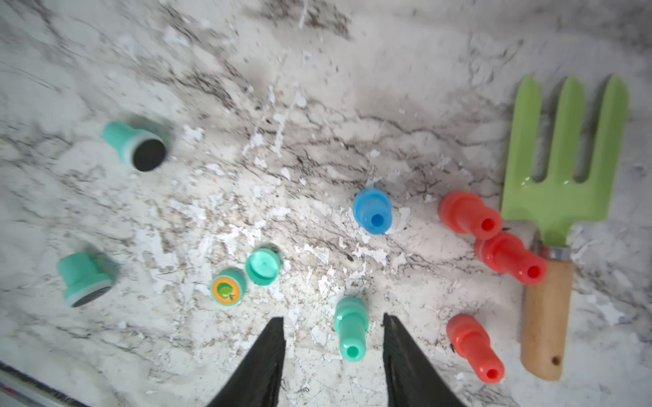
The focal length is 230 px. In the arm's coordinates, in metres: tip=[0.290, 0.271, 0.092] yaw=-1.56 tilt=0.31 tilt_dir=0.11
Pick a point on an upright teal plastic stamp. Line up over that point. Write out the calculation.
Upright teal plastic stamp: at (350, 327)
Going straight down, the gripper lands at: (332, 254)
Gap right in the picture ≈ 0.014 m
Gap up in the picture ≈ -0.039 m
Picture right, in the arm's axes = (cos(yaw), sin(yaw)) = (cos(-1.56), sin(-1.56)) = (0.011, -1.000)
Picture up, in the arm's axes = (-sin(yaw), cos(yaw)) = (1.000, 0.011)
Move = gap right · picture right + gap up · picture up = 0.014 · (0.011, -1.000) + (-0.039) · (1.000, 0.011) = (-0.039, -0.014) m
Target = tip + move = (0.290, 0.271) + (-0.039, -0.014) = (0.251, 0.257) m
Distance to move = √((-0.039)² + (-0.014)²) = 0.041 m
Already lined up (within 0.02 m)? 0.041 ≥ 0.02, so no
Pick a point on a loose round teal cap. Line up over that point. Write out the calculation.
Loose round teal cap: at (262, 266)
Going straight down, the gripper lands at: (332, 254)
Gap right in the picture ≈ -0.054 m
Gap up in the picture ≈ -0.009 m
Picture right, in the arm's axes = (cos(yaw), sin(yaw)) = (cos(-1.56), sin(-1.56)) = (0.011, -1.000)
Picture up, in the arm's axes = (-sin(yaw), cos(yaw)) = (1.000, 0.011)
Move = gap right · picture right + gap up · picture up = -0.054 · (0.011, -1.000) + (-0.009) · (1.000, 0.011) = (-0.010, 0.054) m
Target = tip + move = (0.290, 0.271) + (-0.010, 0.054) = (0.280, 0.325) m
Distance to move = √((-0.010)² + 0.054²) = 0.055 m
Already lined up (within 0.02 m)? 0.055 ≥ 0.02, so no
